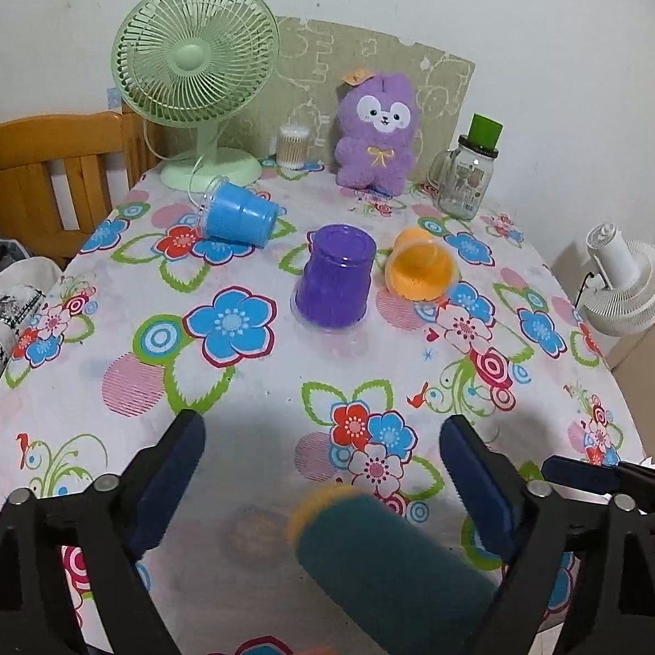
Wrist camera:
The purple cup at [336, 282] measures 5.9 centimetres across.
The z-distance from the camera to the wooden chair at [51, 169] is 53.4 centimetres.
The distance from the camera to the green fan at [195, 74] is 31.1 centimetres.
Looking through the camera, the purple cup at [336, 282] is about 27.8 centimetres away.
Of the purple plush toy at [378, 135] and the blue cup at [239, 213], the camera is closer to the blue cup.
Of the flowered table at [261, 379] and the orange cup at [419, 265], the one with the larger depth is the orange cup.
